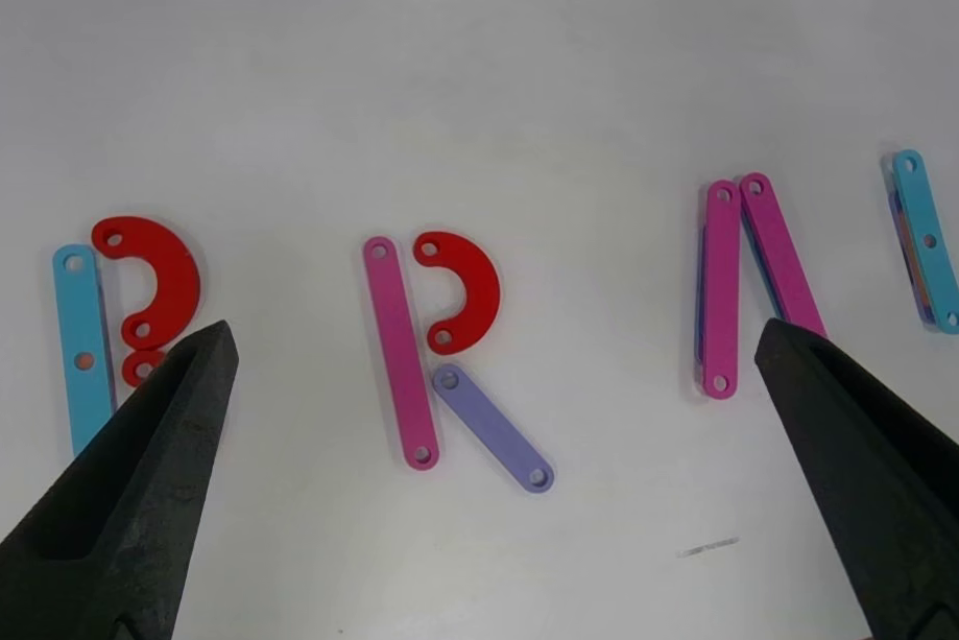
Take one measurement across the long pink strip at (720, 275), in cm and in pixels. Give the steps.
Actual size ≈ 13.1 cm
Endpoints: (718, 398), (722, 181)
Size in the image = √((722 − 718)² + (398 − 181)²) = 217 px
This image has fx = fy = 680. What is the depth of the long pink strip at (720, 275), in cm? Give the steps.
Depth = focal length × actual size ÷ size in the image = 680 × 13.1 ÷ 217 = 41.1 cm
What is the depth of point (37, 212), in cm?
35.3
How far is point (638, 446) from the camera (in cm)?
37.9
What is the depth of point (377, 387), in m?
0.364
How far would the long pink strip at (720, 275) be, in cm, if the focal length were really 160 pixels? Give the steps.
Depth = focal length × actual size ÷ size in the image = 160 × 13.1 ÷ 217 = 9.7 cm
